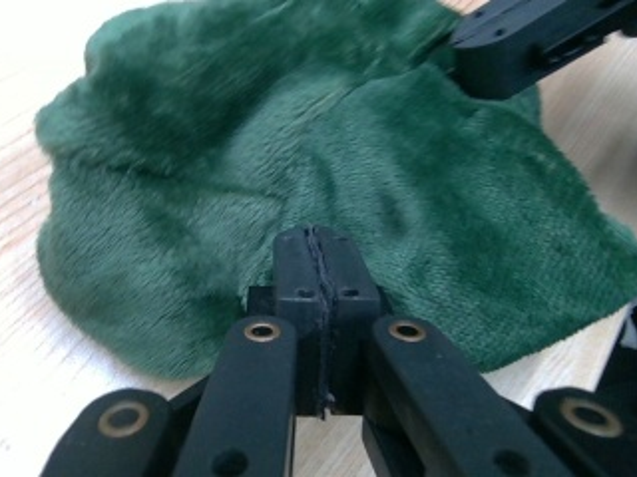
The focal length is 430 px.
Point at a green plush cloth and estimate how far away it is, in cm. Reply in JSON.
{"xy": [259, 116], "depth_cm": 13.1}
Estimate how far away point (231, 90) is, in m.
0.13
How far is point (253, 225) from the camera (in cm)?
11.5
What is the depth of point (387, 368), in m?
0.06
